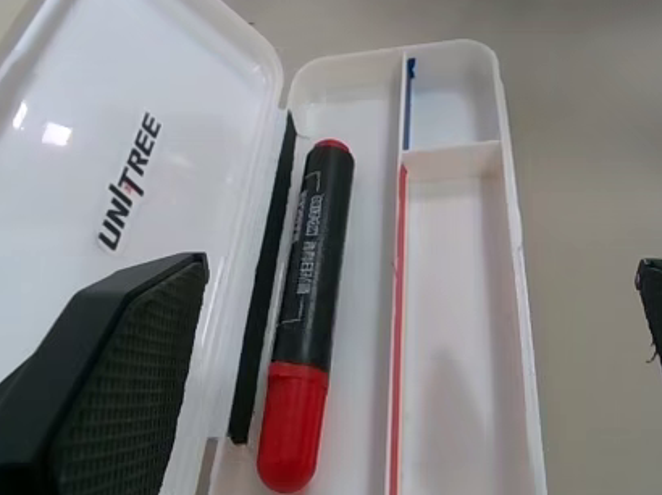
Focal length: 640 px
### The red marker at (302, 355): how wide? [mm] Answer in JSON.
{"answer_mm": 17}

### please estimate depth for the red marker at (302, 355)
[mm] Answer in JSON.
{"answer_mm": 192}

